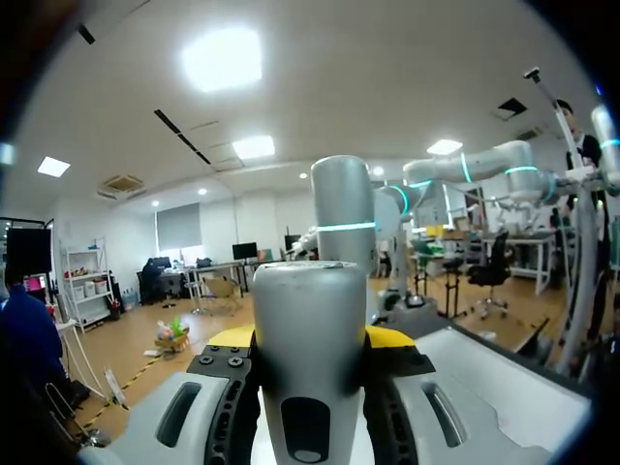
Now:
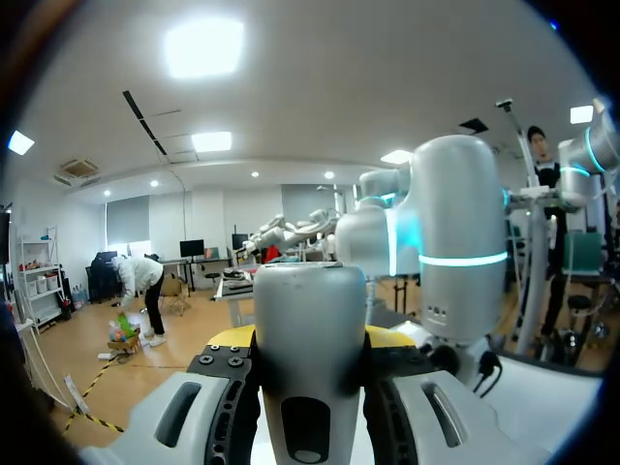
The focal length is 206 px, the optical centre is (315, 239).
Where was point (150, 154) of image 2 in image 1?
[194, 165]
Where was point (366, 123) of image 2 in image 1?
[406, 114]
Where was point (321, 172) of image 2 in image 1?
[369, 169]
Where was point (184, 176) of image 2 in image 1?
[232, 183]
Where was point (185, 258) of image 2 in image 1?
[238, 260]
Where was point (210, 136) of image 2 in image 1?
[251, 142]
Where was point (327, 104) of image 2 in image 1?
[363, 99]
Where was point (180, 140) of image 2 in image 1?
[222, 149]
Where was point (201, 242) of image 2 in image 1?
[253, 245]
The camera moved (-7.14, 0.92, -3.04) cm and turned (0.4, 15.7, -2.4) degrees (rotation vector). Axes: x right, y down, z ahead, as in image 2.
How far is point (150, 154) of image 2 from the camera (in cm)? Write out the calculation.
Same point in image 1: (194, 165)
Lens distortion: too large to triangulate
Depth by eye ≈ 230.7 cm
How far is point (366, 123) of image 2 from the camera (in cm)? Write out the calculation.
Same point in image 1: (406, 114)
Lens distortion: too large to triangulate
Depth by eye ≈ 256.9 cm
